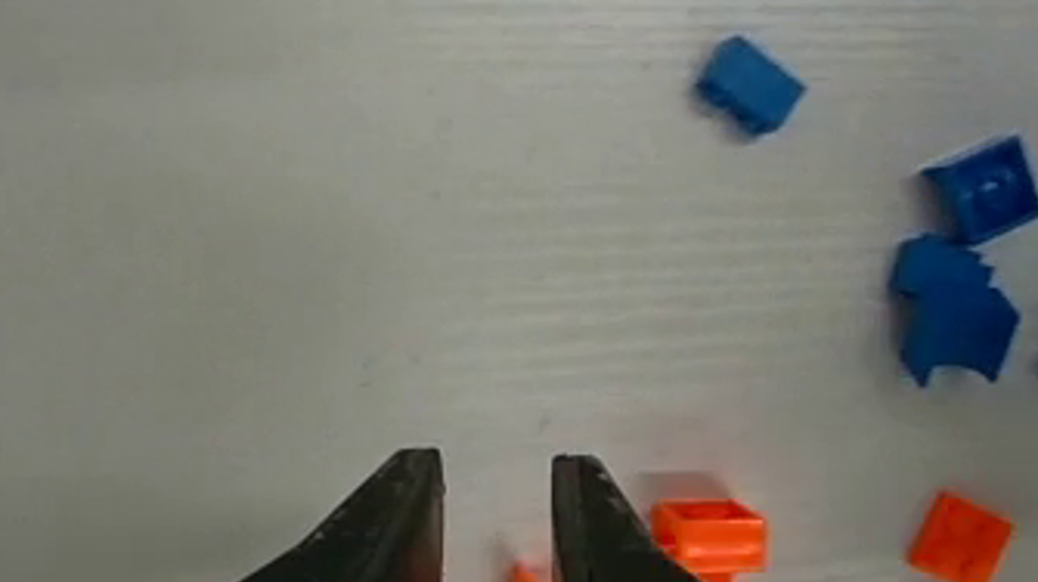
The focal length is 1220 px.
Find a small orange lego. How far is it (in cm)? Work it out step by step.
Position in the image: (962, 543)
Endpoints: (923, 524), (998, 561)
Size in the image = sqrt((998 - 923)^2 + (561 - 524)^2) = 84 px
Real size ≈ 1.7 cm
Depth = focal length * real size / size in the image = 1220 * 1.7 / 84 = 24.7 cm
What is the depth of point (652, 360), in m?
0.218
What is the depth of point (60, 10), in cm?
19.4
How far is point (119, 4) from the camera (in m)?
0.195
